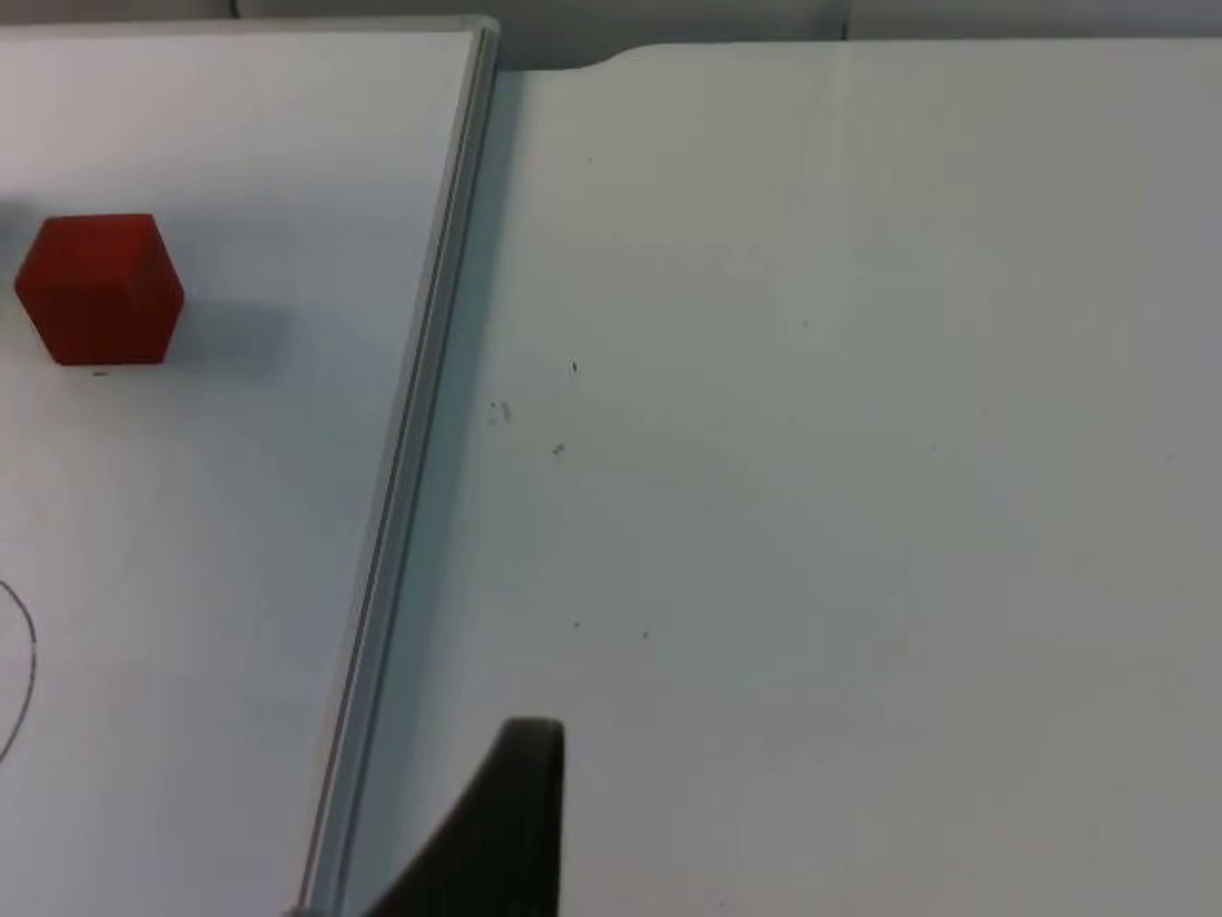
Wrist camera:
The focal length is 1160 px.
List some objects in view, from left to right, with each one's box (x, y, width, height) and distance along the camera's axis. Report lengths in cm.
- whiteboard: [0, 23, 475, 894], 48.1 cm
- red cube: [15, 214, 168, 151], 51.0 cm
- whiteboard: [353, 42, 869, 875], 51.4 cm

